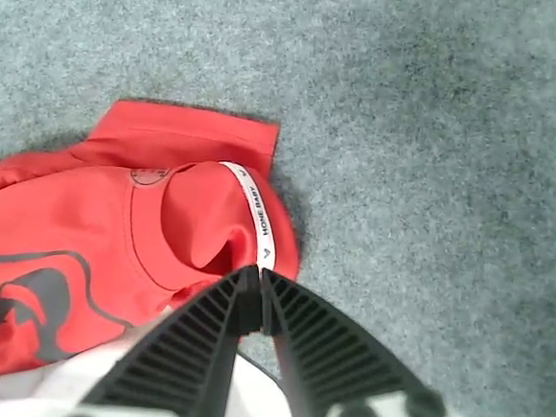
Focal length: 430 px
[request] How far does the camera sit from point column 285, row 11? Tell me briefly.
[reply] 25.1 centimetres or so.
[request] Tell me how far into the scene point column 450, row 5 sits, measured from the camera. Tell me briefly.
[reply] The camera is 23.7 centimetres from point column 450, row 5.
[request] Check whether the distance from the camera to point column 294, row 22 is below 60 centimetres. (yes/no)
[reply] yes
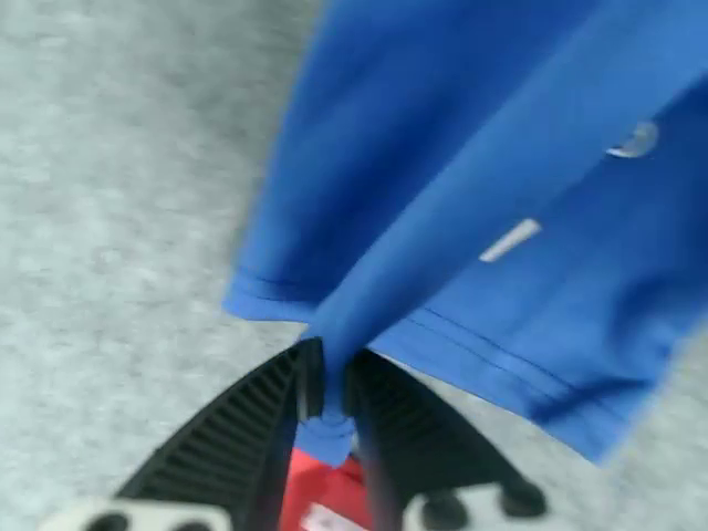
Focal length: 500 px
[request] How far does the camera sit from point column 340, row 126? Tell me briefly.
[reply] 15.9 centimetres or so.
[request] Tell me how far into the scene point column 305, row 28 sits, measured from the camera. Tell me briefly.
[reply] The camera is 16.6 centimetres from point column 305, row 28.
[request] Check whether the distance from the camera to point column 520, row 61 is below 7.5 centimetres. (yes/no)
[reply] no
